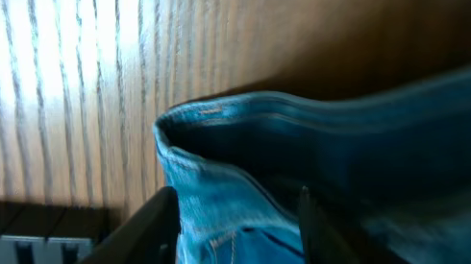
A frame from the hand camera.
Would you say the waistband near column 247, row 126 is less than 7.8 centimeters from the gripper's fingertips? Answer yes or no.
Yes

